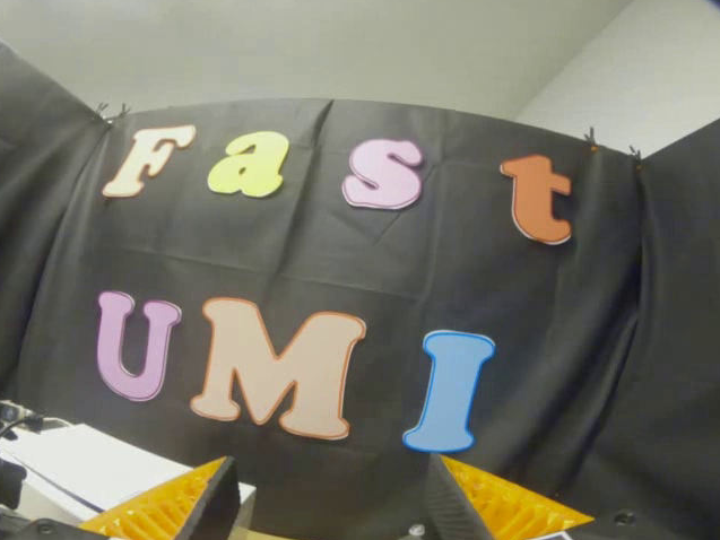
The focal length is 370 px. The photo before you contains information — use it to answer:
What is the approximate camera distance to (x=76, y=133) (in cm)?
88.7

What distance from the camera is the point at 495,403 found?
70.3 cm

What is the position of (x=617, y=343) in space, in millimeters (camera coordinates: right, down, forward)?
(628, 178, 698)

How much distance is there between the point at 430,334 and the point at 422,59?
5.702 feet

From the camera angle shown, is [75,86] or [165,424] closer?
[165,424]

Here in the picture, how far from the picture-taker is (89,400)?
69.3cm

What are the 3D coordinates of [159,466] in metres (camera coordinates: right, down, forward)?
(-0.346, 0.379, 0.469)

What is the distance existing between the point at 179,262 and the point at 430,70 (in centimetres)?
178.0

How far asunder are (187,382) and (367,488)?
0.49 metres

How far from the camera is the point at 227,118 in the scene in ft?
3.01

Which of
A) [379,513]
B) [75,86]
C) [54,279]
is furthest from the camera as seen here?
[75,86]

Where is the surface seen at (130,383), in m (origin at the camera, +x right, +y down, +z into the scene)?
(-0.561, 0.303, 0.713)

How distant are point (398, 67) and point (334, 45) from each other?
0.38 m

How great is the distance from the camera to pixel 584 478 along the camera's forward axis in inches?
23.96

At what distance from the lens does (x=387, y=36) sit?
1.53 metres

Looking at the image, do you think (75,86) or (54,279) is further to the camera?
(75,86)

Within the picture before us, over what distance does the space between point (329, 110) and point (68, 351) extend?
104.4 cm

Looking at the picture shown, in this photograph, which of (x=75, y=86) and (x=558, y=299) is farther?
(x=75, y=86)

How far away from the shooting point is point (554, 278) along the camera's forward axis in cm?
76.7

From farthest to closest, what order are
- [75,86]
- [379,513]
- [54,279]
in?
1. [75,86]
2. [54,279]
3. [379,513]

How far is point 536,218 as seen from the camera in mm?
799

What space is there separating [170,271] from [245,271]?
0.20 meters

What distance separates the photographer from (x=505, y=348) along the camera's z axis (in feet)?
2.39
